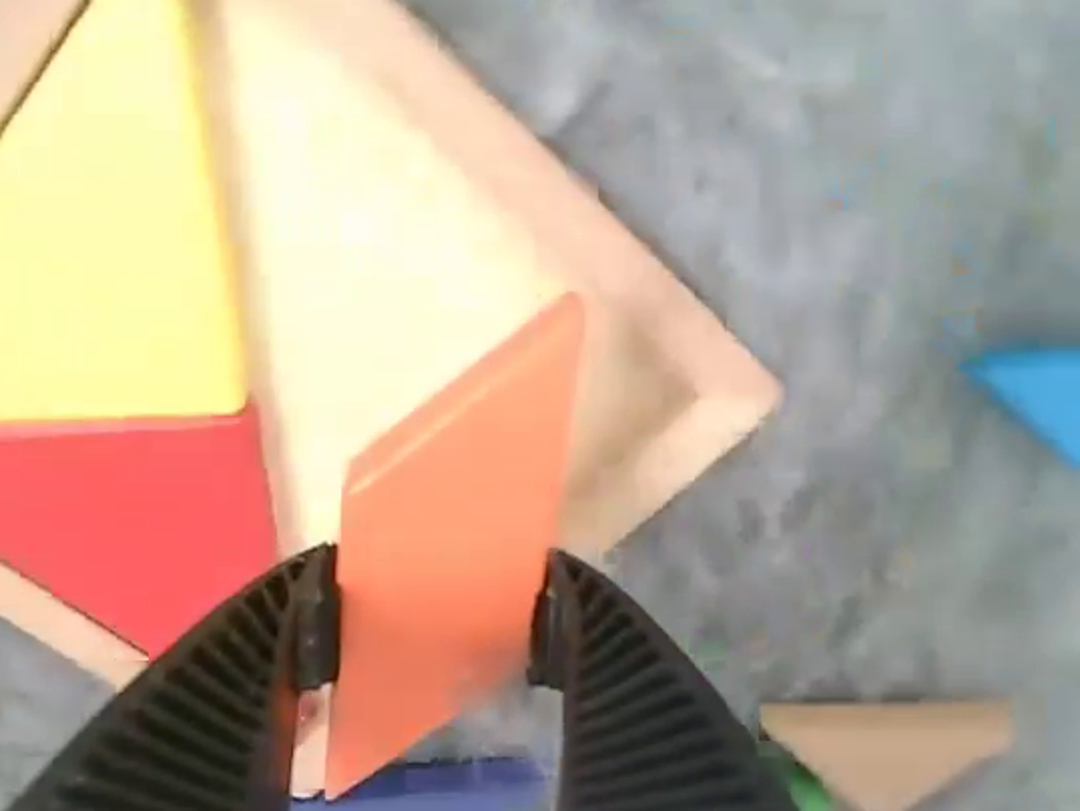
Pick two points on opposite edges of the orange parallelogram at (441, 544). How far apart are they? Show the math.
True size ~ 2.9 cm
Opposite edges: (341, 533), (547, 557)
Apparent size = sqrt((547 - 341)**2 + (557 - 533)**2) = 207 px
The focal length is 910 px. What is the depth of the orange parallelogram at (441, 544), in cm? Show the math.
Distance from the camera = focal length * true size / apparent size = 910 * 2.9 / 207 = 12.7 cm
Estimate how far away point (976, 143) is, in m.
0.15
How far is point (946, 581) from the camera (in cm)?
18.6
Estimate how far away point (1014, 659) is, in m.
0.20
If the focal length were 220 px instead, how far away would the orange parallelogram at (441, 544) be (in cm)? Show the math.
Distance from the camera = focal length * true size / apparent size = 220 * 2.9 / 207 = 3.1 cm
